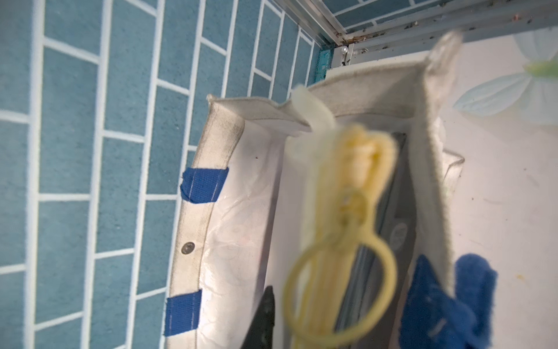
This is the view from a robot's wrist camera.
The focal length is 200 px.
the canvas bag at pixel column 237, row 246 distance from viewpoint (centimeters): 25.0
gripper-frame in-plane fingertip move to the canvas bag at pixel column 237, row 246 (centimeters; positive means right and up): [-5.7, -9.4]
